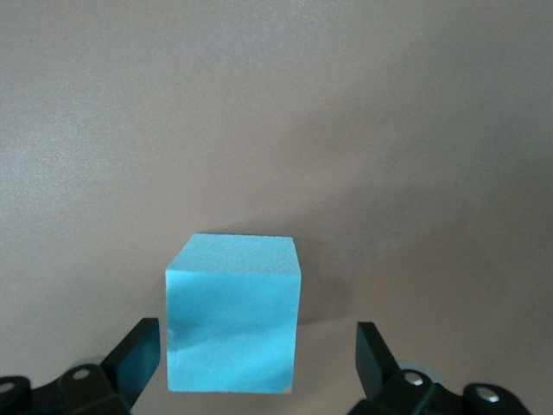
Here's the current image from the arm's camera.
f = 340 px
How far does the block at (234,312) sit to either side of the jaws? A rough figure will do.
left 9 mm
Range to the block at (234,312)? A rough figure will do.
~146 mm
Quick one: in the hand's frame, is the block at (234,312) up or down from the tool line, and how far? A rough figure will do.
up 20 mm
